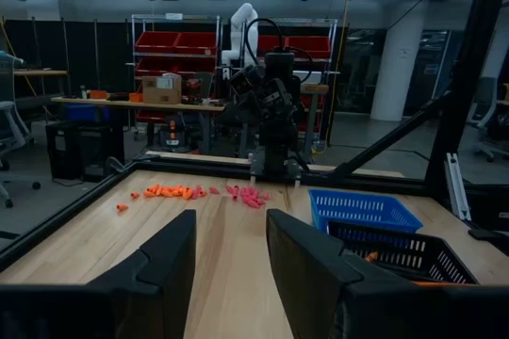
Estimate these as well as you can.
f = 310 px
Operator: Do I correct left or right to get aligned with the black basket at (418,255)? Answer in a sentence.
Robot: To grasp the black basket at (418,255), the jaws have to slide right.
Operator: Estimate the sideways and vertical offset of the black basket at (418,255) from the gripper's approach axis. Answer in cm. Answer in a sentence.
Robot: In the gripper's frame, pointing the fingers straight at the black basket at (418,255) calls for a shift of 28.6 cm to the right and 20.3 cm down.
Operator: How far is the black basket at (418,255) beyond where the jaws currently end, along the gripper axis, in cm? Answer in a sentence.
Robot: Moving straight along its axis, the tool tip reaches the level of the black basket at (418,255) after 26.9 cm.
